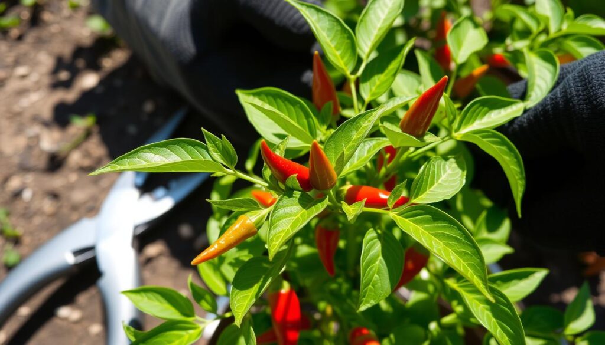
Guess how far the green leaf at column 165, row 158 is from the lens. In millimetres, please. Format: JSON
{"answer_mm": 391}
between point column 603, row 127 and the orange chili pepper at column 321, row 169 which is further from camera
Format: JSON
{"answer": "point column 603, row 127"}
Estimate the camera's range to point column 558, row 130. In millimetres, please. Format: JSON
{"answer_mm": 512}
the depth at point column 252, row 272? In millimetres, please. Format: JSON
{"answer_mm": 422}
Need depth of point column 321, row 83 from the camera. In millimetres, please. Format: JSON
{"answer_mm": 485}
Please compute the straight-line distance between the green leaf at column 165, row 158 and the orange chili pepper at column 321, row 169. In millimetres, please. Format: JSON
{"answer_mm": 89}
